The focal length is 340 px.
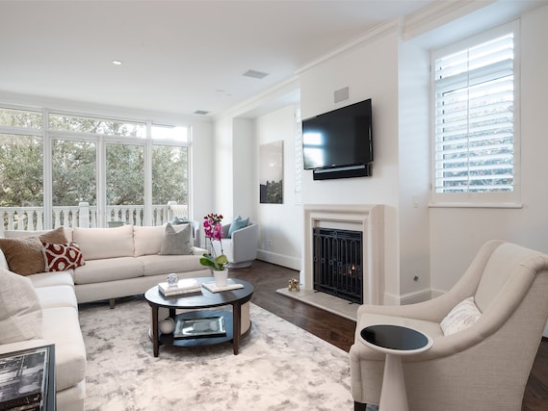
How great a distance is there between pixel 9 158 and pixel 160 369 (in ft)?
16.8

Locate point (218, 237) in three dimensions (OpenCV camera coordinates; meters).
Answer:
(-0.49, 0.28, 2.99)

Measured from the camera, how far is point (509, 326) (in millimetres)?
1538

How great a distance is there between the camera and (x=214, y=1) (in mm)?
3016

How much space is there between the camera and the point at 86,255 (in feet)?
13.6

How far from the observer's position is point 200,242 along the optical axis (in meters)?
6.89

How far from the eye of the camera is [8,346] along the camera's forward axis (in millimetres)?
1616

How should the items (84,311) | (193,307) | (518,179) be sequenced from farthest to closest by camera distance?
(84,311), (518,179), (193,307)

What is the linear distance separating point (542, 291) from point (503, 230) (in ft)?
6.13

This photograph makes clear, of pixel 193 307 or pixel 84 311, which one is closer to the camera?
pixel 193 307

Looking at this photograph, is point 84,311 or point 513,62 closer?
point 513,62

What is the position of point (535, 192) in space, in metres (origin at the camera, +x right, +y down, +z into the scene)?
(2.21, -0.11, 2.95)

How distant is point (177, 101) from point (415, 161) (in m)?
4.36

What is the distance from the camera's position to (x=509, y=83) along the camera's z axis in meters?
3.11

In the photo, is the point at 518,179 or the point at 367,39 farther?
the point at 367,39

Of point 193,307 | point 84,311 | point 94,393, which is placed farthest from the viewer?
point 84,311

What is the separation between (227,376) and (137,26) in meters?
3.34

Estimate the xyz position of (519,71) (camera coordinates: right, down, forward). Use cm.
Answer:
(213, -116, 303)

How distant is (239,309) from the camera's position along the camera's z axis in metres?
2.68

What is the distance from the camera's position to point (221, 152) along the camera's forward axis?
7.25 meters

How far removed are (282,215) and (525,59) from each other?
398 cm

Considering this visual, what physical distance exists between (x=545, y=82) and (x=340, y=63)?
6.53ft

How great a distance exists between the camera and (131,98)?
5959 mm
